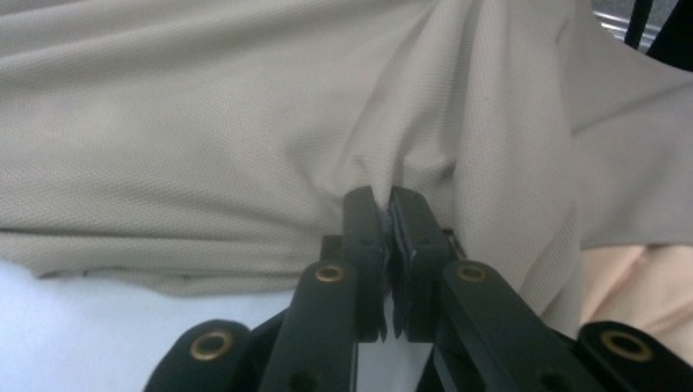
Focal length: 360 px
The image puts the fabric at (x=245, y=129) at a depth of 116 millimetres.
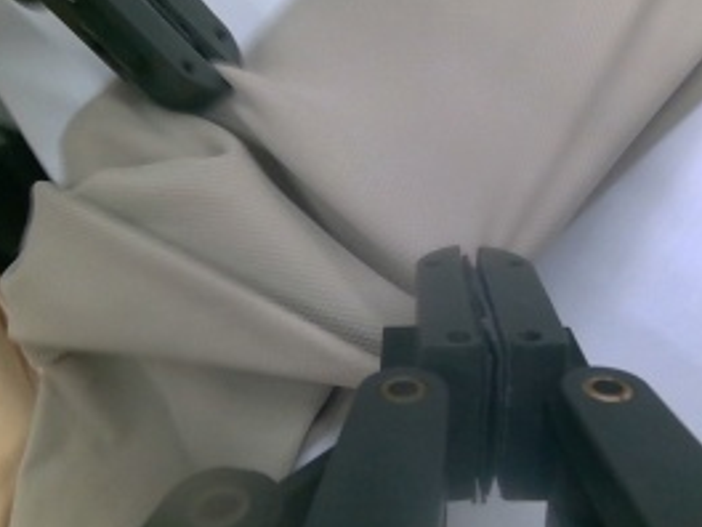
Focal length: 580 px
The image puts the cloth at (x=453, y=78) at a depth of 150 millimetres.
